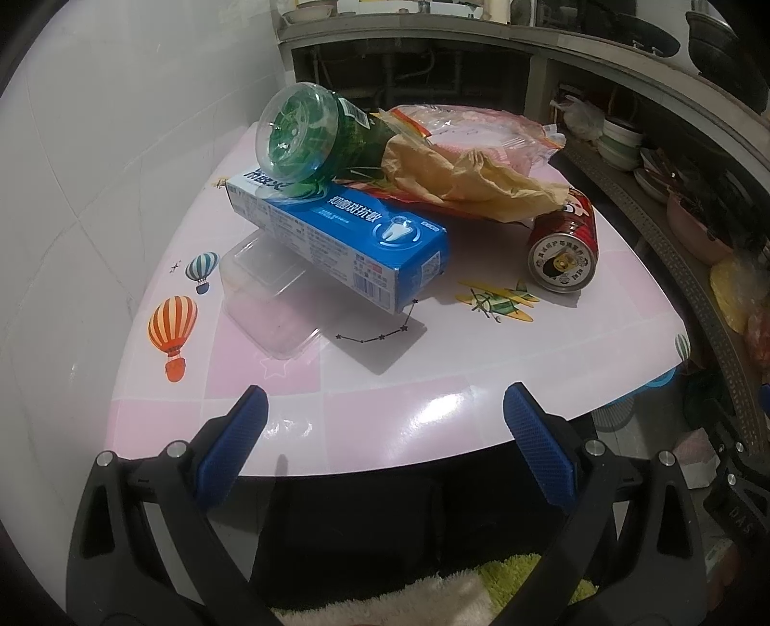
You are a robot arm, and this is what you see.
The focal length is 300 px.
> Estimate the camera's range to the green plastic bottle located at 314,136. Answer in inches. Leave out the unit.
6.2
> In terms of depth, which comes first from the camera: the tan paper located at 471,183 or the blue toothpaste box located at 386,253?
blue toothpaste box
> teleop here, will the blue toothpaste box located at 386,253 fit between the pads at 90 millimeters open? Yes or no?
Yes.
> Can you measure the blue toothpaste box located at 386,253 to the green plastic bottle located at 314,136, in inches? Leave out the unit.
3.5
